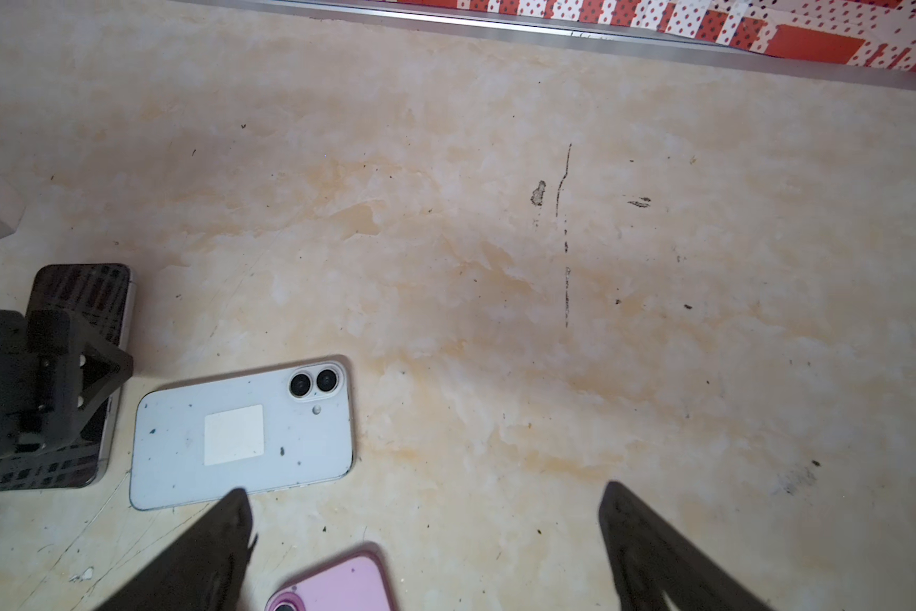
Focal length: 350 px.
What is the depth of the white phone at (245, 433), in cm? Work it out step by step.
Actual size ≈ 14.6 cm
Opposite edges: (133, 451), (351, 416)
Size in the image = √((351 - 133)² + (451 - 416)²) = 221 px
Distance from the camera = focal length × actual size / size in the image = 350 × 14.6 / 221 = 23.1 cm
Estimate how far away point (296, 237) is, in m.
0.280
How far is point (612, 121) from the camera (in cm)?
29.3
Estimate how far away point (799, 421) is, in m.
0.219
